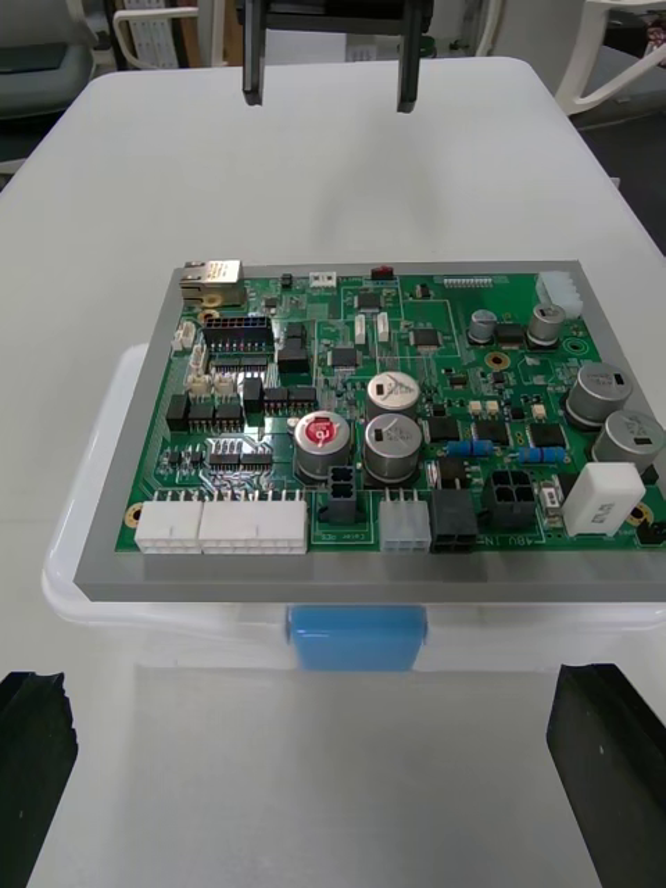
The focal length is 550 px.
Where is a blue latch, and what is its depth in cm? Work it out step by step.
Position in the image: (353, 638)
Edges: (287, 638), (425, 638)
Apparent span = 425 - 287 = 138 px
Real span ~ 5.1 cm
Depth = focal length * real span / apparent span = 550 * 5.1 / 138 = 20.3 cm
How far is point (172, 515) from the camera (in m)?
0.164
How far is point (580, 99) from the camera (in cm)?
135.4
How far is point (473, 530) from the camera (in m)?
0.154
